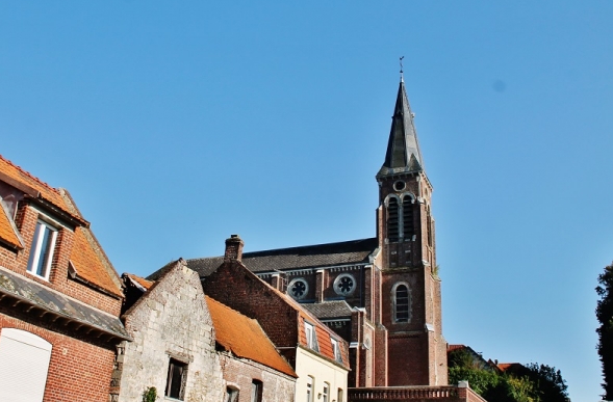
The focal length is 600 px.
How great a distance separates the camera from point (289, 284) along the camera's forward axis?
53279 mm

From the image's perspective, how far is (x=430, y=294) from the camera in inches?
1957

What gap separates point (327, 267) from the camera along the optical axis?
52.3 metres

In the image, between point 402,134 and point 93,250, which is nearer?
point 93,250

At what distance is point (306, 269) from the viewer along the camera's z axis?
53.1 metres

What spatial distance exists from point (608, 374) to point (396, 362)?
22.8m

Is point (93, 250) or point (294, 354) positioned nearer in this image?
point (93, 250)

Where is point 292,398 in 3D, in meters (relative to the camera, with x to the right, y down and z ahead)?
(-0.57, 8.29, 25.00)

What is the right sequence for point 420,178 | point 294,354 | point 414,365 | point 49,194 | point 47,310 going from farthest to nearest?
1. point 420,178
2. point 414,365
3. point 294,354
4. point 49,194
5. point 47,310

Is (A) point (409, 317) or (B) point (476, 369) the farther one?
(B) point (476, 369)

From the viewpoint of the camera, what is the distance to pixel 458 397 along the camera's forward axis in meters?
30.7

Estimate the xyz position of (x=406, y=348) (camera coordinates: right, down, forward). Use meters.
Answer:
(7.95, 11.78, 47.90)

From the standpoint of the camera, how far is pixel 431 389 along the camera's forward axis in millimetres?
31832

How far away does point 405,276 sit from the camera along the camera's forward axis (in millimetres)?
51324

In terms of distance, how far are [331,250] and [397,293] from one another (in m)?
7.63

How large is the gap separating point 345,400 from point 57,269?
20.6 m

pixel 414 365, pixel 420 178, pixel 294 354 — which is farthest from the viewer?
pixel 420 178

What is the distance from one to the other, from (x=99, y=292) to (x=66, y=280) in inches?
48.3

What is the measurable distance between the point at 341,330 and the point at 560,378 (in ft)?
129

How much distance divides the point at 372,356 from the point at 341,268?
8928 millimetres

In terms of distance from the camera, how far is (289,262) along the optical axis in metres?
54.9

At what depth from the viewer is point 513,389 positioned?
5162cm

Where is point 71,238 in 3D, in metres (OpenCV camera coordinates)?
(-6.15, 0.98, 15.54)
